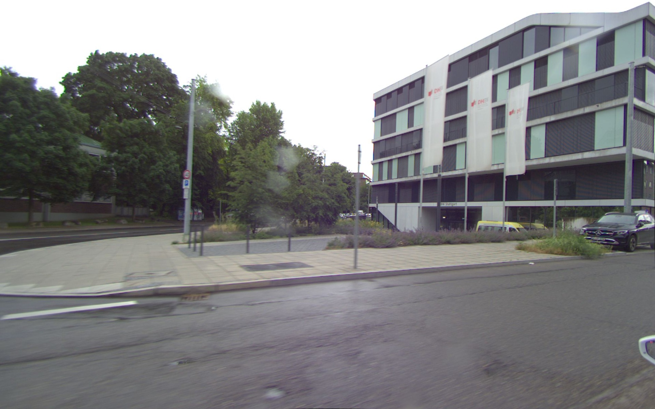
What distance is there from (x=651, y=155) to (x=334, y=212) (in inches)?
1023

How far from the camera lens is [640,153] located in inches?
1031

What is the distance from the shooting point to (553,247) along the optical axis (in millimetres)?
12644

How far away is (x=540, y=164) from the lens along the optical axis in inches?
1265

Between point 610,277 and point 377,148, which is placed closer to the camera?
point 610,277

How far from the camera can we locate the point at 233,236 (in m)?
17.9

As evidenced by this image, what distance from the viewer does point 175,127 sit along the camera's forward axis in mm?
38150

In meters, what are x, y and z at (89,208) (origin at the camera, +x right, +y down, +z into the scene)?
(-25.30, 0.10, 35.40)

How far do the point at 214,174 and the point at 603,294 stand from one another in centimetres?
4714

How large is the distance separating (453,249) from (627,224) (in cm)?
872

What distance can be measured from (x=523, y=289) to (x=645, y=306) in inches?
76.5

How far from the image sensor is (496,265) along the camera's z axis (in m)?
9.96

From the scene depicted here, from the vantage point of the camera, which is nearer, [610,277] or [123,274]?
[123,274]

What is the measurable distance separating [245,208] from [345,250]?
28.9ft

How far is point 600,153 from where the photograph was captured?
86.3 feet

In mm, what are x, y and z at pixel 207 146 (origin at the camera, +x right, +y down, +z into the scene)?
(-15535, -7409, 42604)

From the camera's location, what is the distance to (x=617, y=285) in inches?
304

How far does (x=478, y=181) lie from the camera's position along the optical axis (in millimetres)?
39483

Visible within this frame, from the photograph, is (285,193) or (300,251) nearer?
(300,251)

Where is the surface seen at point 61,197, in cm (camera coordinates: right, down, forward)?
(-2136, -71, 2675)

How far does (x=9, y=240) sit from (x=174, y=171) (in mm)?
20916

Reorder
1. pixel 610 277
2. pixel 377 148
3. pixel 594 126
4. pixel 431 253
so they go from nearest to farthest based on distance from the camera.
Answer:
pixel 610 277 < pixel 431 253 < pixel 594 126 < pixel 377 148

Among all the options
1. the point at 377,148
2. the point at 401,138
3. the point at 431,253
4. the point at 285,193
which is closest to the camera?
the point at 431,253
